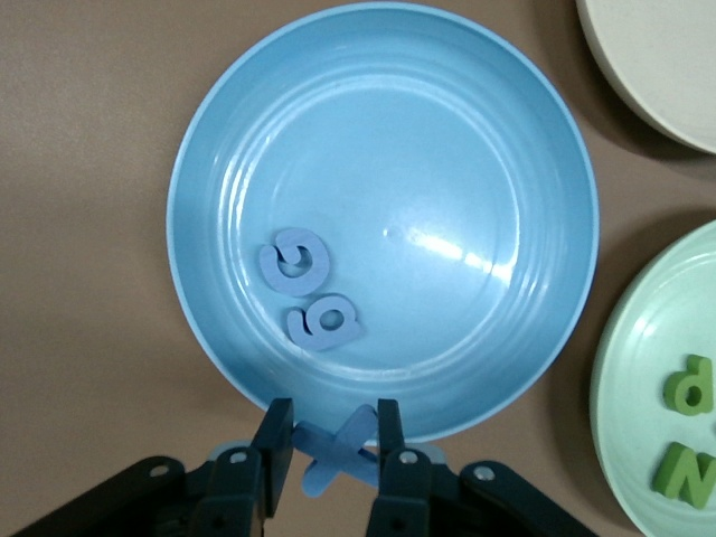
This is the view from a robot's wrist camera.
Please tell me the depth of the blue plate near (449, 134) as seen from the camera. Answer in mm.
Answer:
~217 mm.
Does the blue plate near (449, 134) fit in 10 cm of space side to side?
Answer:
Nope.
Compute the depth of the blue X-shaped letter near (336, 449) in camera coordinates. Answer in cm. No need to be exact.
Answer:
~15 cm.
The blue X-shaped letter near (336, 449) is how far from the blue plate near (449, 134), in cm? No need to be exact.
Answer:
~16 cm.
